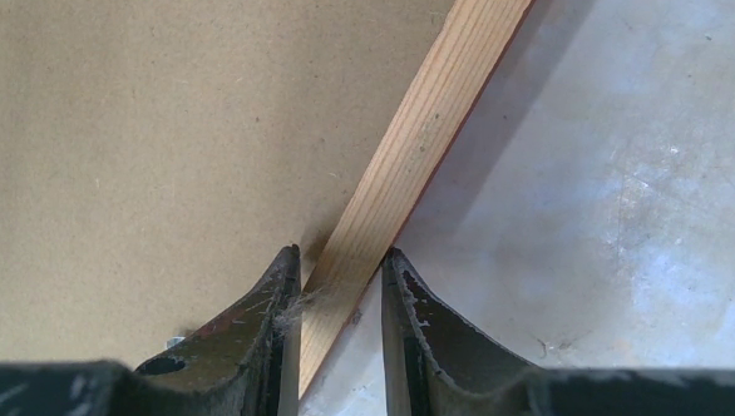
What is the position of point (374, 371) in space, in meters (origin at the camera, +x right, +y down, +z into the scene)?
(0.002, 0.050, 0.169)

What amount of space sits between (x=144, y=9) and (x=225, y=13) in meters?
0.026

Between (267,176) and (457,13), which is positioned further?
(267,176)

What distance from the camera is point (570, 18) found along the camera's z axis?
12.3 cm

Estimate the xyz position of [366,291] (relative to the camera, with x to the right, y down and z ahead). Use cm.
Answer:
(0.0, 2.4, 16.2)

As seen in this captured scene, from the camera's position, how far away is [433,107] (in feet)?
0.421

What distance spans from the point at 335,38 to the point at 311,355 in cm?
9.0

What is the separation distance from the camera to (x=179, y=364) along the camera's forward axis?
0.073 metres

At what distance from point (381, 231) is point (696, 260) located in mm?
76

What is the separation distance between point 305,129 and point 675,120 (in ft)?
0.293

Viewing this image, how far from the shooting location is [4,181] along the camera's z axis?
18.4 cm

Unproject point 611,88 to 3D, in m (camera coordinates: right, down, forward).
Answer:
(0.057, -0.028, 0.125)

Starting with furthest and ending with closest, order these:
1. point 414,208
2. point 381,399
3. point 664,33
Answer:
point 381,399
point 414,208
point 664,33

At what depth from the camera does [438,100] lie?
128 mm

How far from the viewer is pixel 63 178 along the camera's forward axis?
0.176 m

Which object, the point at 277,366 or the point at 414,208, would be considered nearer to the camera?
the point at 277,366

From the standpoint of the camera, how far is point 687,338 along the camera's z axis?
136 mm

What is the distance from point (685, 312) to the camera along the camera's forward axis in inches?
5.29

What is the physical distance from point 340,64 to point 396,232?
0.149 feet

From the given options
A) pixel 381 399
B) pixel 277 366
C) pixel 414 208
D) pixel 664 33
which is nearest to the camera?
pixel 277 366

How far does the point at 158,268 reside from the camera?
0.569 ft

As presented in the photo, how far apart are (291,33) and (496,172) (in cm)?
6.3

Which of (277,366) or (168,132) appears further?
(168,132)
